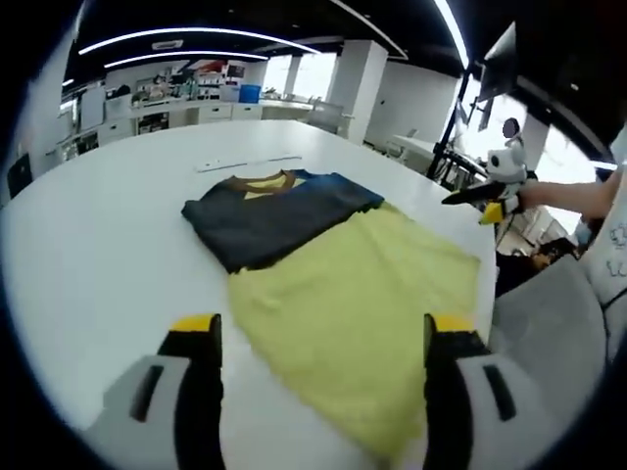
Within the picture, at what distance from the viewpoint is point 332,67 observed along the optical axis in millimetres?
4301

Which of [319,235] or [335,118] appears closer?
[319,235]

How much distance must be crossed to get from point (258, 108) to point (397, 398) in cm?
266.8

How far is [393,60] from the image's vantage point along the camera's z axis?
3661 millimetres

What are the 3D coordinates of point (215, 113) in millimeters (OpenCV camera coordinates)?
(-1154, -1272, 1755)

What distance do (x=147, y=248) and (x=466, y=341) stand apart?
0.317 metres

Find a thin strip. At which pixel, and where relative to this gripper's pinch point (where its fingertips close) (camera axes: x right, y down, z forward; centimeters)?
[245,162], offset (-18.0, -21.5, 32.9)

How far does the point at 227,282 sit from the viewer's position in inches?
7.62

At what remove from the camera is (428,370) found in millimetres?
71

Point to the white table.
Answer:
(88, 256)

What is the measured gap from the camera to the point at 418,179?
67.2cm

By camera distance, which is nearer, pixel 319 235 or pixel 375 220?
pixel 319 235

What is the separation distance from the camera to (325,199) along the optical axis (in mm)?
361

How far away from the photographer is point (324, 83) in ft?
15.086

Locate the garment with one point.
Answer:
[333, 269]

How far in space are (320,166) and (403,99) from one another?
501.9 cm

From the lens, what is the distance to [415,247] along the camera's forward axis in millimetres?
318

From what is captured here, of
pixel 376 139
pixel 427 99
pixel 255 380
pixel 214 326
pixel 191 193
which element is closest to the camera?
pixel 214 326

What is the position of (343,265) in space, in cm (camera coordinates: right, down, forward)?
(2.6, 4.3, 24.9)

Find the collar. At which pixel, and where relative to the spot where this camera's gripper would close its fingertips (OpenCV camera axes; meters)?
(259, 181), offset (-0.117, -0.144, 0.250)

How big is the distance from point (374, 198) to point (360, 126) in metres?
4.526
